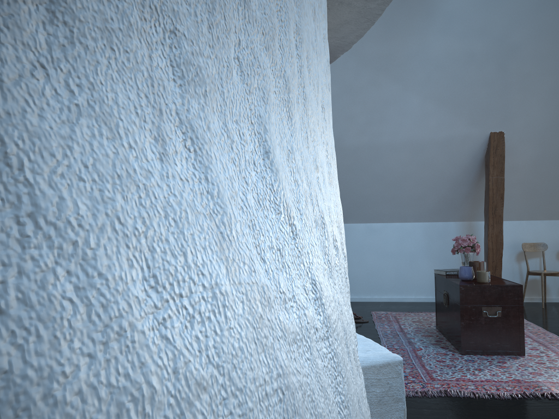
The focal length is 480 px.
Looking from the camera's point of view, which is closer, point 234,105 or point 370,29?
point 234,105

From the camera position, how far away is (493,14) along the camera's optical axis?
169 inches

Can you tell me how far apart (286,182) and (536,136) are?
17.8ft

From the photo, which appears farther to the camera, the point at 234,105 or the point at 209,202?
the point at 234,105

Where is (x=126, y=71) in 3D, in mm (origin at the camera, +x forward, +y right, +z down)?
(190, -60, -54)

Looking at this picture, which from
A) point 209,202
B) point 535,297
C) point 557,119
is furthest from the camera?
point 535,297

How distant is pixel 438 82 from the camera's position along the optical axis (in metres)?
4.72

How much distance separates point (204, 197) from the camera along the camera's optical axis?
21cm

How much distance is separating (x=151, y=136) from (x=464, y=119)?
5.22 meters

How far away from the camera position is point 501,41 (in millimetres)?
4432

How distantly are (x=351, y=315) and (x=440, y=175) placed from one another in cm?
523

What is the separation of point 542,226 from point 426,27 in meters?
2.83

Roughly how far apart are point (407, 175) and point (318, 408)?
5389 millimetres

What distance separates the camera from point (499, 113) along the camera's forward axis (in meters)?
4.87

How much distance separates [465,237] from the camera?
160 inches

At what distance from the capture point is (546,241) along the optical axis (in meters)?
5.65

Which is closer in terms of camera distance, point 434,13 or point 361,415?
point 361,415

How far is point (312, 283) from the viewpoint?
12.7 inches

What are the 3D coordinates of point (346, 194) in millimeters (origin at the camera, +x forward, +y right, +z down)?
(5666, 789, -176)

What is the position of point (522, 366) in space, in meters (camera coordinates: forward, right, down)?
(3.09, 1.55, 1.00)

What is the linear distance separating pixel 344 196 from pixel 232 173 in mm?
5495

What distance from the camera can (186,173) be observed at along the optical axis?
21 cm

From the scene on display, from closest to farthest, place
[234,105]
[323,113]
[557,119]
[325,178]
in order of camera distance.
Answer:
1. [234,105]
2. [325,178]
3. [323,113]
4. [557,119]
